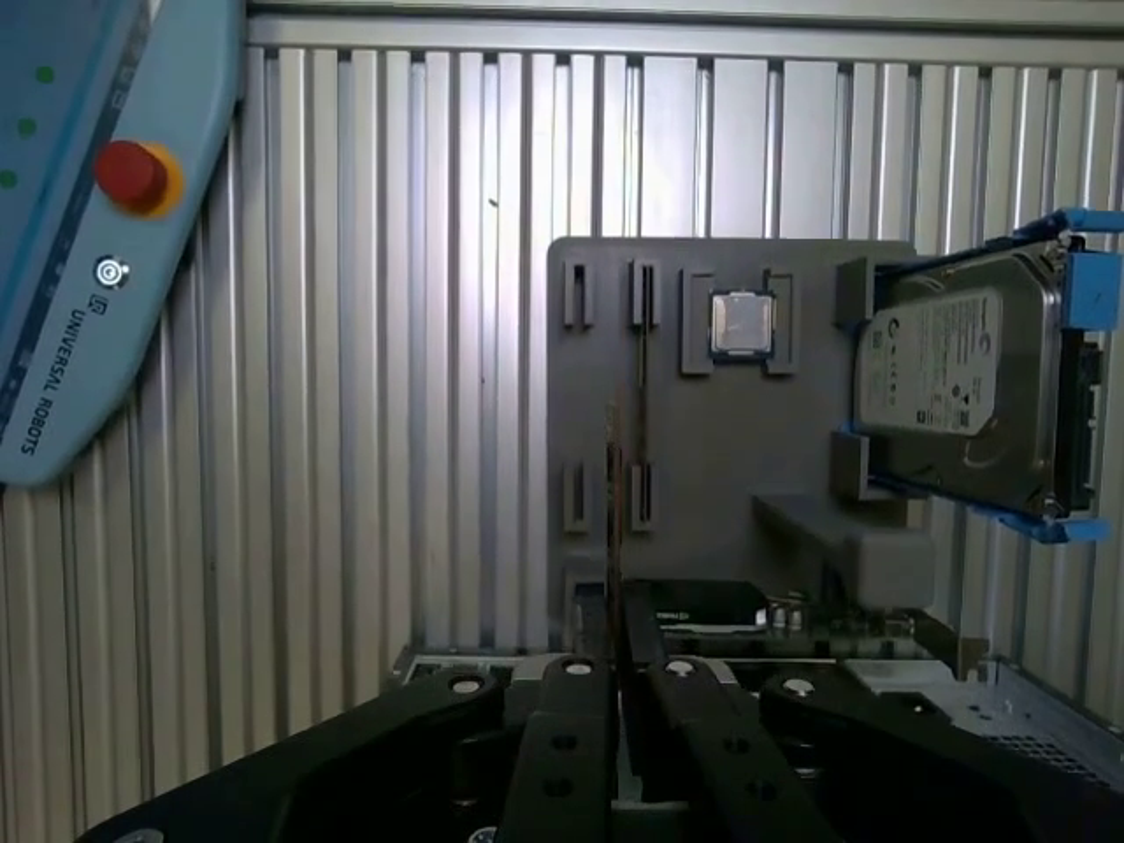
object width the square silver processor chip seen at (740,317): 33 mm.
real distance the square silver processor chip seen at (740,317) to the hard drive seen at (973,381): 123 mm.
